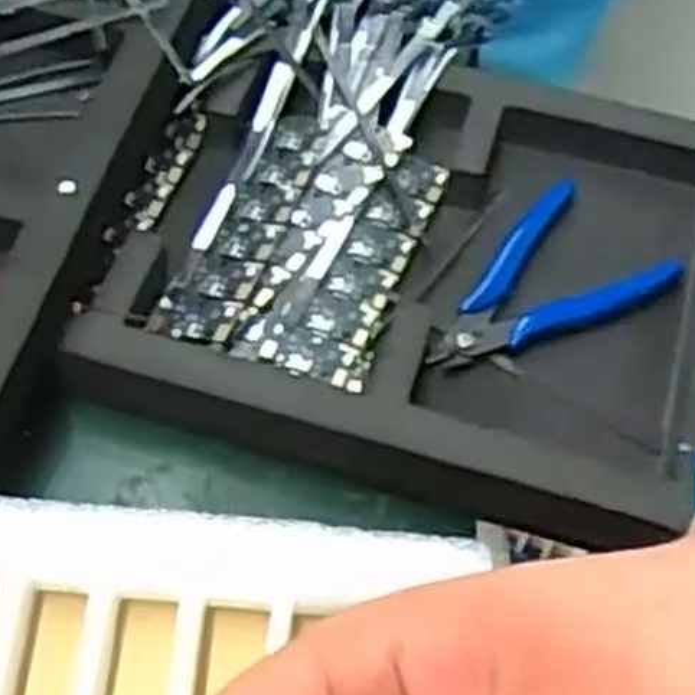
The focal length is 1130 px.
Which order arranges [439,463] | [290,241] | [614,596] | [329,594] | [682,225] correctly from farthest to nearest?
[682,225] → [290,241] → [439,463] → [329,594] → [614,596]

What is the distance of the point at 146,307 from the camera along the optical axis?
467mm

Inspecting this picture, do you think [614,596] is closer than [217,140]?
Yes

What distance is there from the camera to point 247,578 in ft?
1.039

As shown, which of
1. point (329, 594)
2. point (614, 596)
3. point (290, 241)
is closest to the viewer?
point (614, 596)

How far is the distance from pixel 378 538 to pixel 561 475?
117mm

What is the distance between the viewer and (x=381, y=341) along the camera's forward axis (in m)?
0.460

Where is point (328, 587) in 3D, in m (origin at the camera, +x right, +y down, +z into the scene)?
(-0.006, 0.068, 0.317)

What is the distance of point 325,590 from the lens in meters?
0.317

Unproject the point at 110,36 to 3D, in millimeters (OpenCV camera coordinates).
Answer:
(-102, -133, 490)

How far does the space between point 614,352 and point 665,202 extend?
102mm

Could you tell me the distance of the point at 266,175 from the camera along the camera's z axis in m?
0.506

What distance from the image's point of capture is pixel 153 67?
1.589ft

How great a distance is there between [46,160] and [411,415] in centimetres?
17.9

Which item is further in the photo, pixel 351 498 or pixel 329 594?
pixel 351 498

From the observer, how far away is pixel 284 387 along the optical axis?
1.399ft

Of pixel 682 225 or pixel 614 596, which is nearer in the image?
pixel 614 596

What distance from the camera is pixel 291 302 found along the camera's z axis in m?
0.467

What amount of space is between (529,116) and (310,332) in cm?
16.0

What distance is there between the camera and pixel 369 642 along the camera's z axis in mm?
214

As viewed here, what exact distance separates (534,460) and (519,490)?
0.49 inches

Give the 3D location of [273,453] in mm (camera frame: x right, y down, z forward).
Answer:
(-29, 42, 444)

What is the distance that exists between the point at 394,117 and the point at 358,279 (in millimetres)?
88
